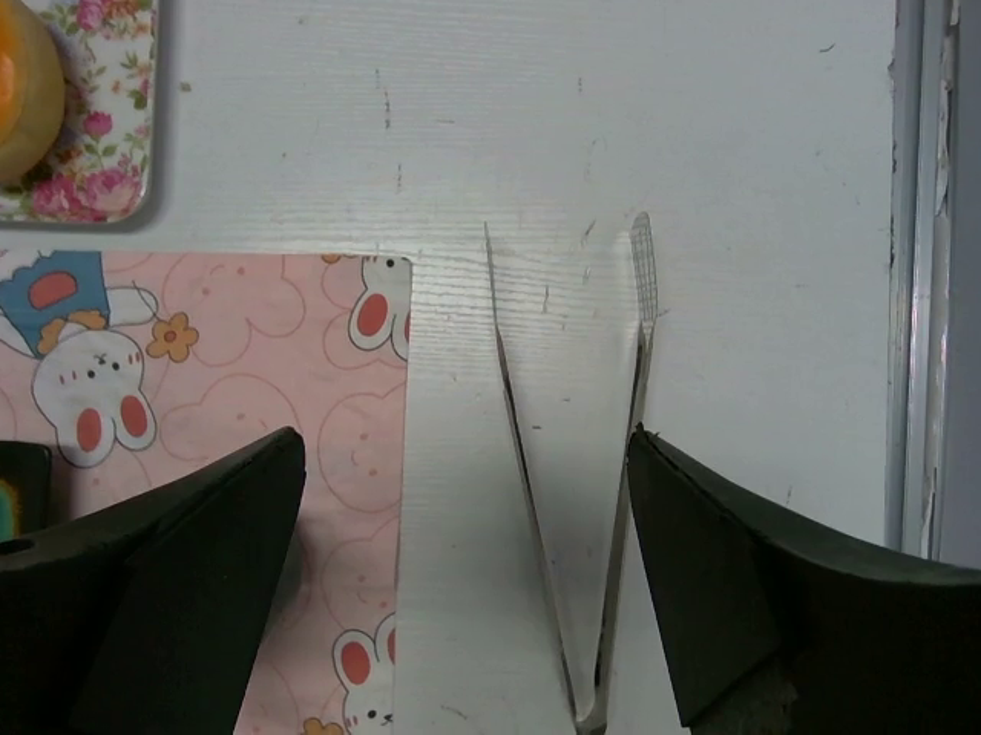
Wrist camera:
- forward distance from fingertips along the gripper's axis to the bread at (32, 80): 211 millimeters.
- the bread at (32, 80) lateral side vs the fingertips: Left.
